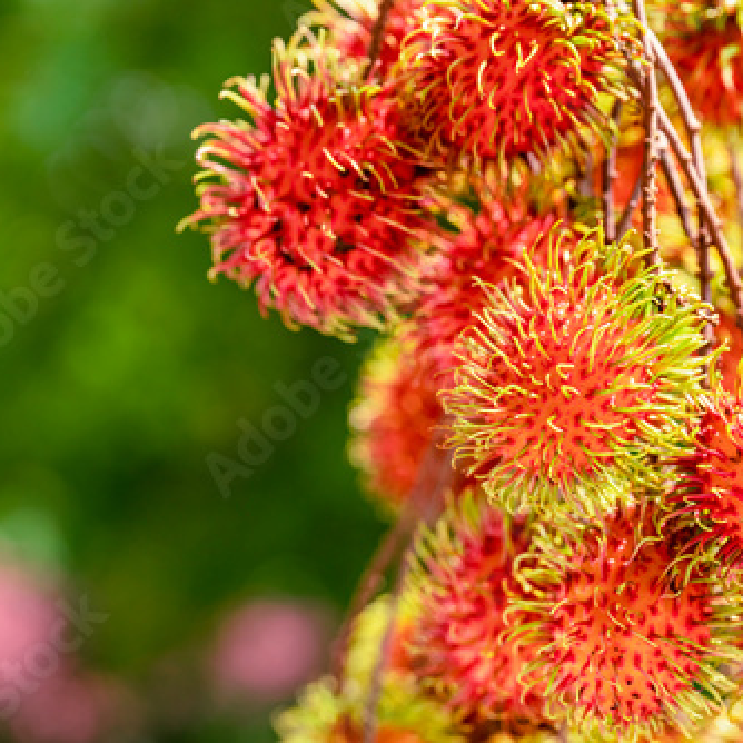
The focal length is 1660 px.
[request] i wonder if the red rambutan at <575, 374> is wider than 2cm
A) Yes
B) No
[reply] A)
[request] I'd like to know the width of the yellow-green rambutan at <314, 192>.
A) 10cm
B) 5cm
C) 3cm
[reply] B)
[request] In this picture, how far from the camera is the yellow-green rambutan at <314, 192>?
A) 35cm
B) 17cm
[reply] A)
